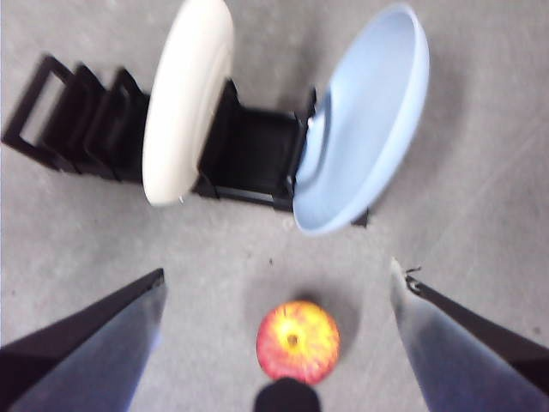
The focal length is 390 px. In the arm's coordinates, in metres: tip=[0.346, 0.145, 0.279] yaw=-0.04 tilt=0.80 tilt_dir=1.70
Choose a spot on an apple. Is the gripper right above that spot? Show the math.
Apple: at (298, 341)
Going straight down, the gripper lands at: (319, 333)
Offset right in the picture ~ -0.018 m
Offset up in the picture ~ -0.006 m
Picture right, in the arm's axes = (cos(yaw), sin(yaw)) = (cos(-0.04), sin(-0.04)) = (0.999, -0.040)
Picture up, in the arm's axes = (-sin(yaw), cos(yaw)) = (0.040, 0.999)
Move = offset right * picture right + offset up * picture up = -0.018 * (0.999, -0.040) + (-0.006) * (0.040, 0.999) = (-0.018, -0.005) m
Goal = tip + move = (0.346, 0.145) + (-0.018, -0.005) = (0.328, 0.140) m
Distance to move = sqrt((-0.018)**2 + (-0.005)**2) = 0.019 m
Lined up (within 0.02 m)? 0.019 < 0.02, so yes
